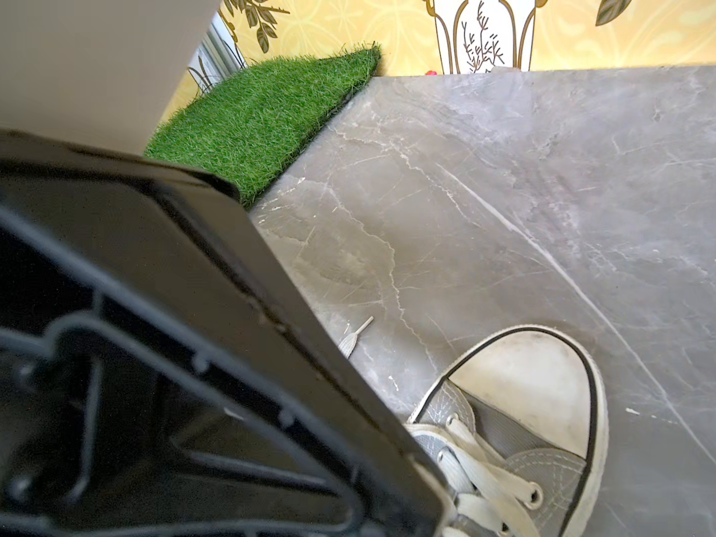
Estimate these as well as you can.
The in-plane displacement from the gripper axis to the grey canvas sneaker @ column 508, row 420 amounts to 0.054 meters to the right and 0.029 meters down.
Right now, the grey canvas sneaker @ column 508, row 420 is 0.083 meters from the gripper tips.
